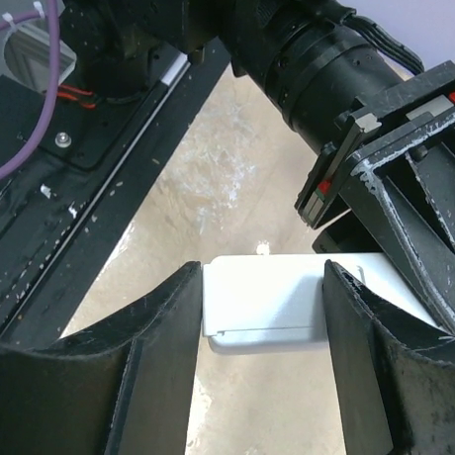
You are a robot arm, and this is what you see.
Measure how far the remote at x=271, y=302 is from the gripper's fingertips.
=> 13 mm.
